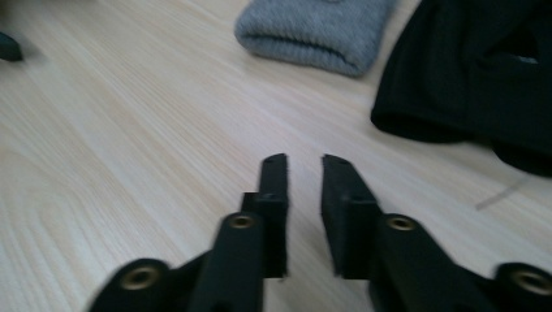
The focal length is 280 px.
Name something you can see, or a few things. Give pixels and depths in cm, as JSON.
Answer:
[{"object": "black gloves", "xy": [475, 72], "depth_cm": 14.5}]

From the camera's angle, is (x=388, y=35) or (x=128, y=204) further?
(x=388, y=35)

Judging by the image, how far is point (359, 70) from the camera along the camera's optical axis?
162 mm

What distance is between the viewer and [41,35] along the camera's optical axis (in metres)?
0.224

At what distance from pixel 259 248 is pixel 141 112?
0.474 ft

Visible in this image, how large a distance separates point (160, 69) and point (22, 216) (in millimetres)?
113

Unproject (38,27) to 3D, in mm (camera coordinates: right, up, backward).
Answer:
(-193, 104, -229)

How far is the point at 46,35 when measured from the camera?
22.3 centimetres

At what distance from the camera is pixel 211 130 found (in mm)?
161

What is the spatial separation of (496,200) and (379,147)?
0.056m

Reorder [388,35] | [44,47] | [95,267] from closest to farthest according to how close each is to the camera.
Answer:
[95,267]
[388,35]
[44,47]

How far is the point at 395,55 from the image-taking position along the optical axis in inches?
6.30

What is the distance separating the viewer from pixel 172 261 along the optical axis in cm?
12.8

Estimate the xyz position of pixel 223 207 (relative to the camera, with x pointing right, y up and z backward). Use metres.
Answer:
(-0.025, -0.025, -0.138)

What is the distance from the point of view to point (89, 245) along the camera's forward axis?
136 mm

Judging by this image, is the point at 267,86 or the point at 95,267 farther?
the point at 267,86

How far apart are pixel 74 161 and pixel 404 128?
0.182 m

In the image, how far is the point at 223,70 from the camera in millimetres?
182
